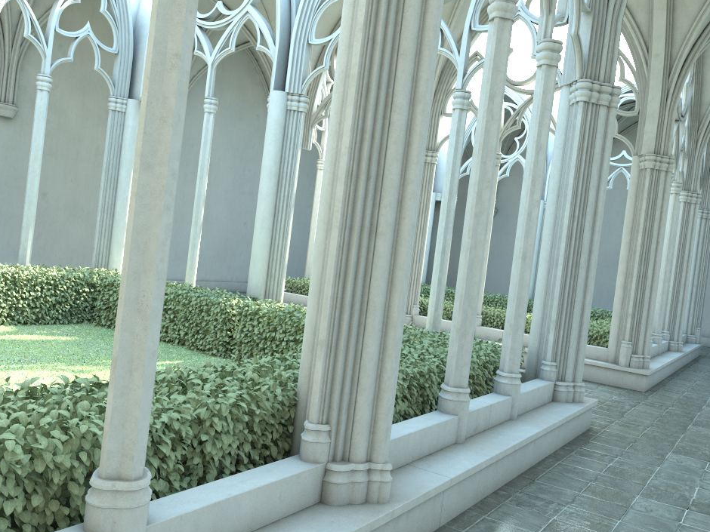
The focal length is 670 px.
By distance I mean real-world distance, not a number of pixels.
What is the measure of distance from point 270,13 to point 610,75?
9.53m

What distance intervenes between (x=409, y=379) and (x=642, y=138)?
8.39 meters

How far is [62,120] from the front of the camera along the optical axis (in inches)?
627

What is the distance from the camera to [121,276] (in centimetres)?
265

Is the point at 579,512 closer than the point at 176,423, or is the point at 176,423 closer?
the point at 176,423

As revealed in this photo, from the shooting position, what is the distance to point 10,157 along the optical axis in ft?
49.1

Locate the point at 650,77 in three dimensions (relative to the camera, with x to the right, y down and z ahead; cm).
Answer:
(512, -327, 1157)

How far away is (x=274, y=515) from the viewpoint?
350cm

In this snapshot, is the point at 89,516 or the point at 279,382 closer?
the point at 89,516

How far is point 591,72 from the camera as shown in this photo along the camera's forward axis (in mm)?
7731

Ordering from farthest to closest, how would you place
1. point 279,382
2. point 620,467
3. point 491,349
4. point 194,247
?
1. point 194,247
2. point 491,349
3. point 620,467
4. point 279,382

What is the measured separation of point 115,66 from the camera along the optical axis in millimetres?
12221

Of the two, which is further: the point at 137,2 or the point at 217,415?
the point at 137,2

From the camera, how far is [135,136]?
12.3 metres

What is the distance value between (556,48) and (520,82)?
7040 mm

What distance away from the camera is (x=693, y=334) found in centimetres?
1850

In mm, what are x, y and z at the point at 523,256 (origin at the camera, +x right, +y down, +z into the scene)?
(1644, -96, 6522)

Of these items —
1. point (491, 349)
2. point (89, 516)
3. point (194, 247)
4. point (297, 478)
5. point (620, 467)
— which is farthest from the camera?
point (194, 247)

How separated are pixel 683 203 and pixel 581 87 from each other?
30.3ft

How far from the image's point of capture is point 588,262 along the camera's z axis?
783 centimetres

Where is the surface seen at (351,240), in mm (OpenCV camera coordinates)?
(-20, -148, 3854)

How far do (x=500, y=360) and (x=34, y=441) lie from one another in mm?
4764

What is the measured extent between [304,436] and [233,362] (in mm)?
5588
